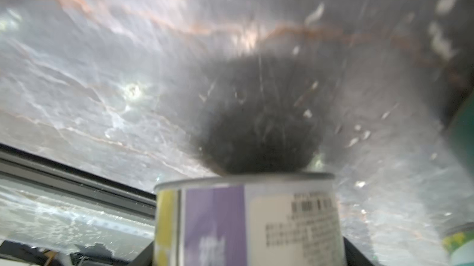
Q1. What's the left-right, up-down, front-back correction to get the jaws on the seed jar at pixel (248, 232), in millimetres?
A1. Left by 1 millimeter, up by 38 millimeters, back by 23 millimeters.

